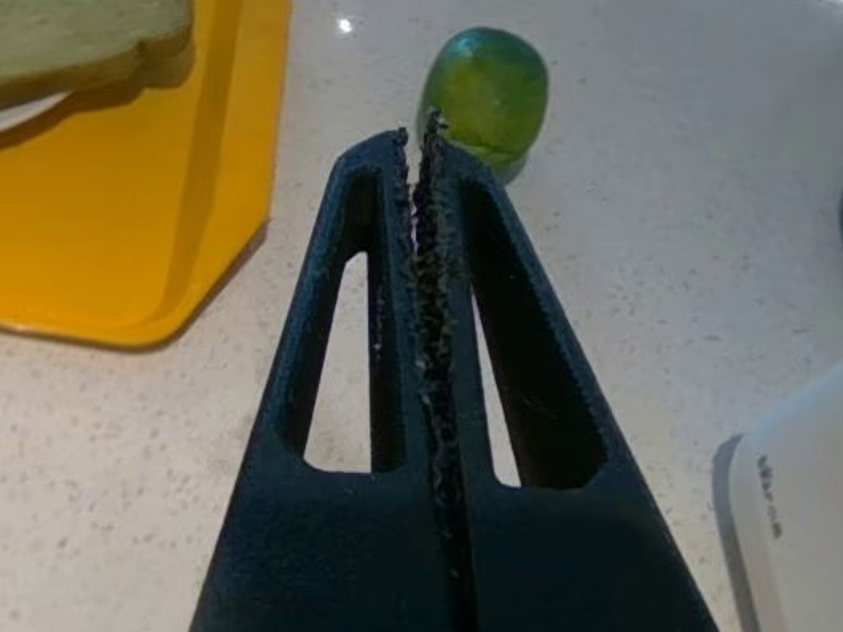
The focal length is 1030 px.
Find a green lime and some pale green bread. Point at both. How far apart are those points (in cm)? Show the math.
Green lime: pixel (486, 80), depth ≈ 49.6 cm
Pale green bread: pixel (40, 13), depth ≈ 47.7 cm
Offset across the image ≈ 21.2 cm
Depth offset = 49.6 − 47.7 = 1.9 cm
Straight-line distance = √(offset across the image² + depth offset²) = √(21.2² + 1.9²) = 21.3 cm
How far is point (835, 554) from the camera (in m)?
0.373
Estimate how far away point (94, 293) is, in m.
0.439
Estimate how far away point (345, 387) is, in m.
0.435
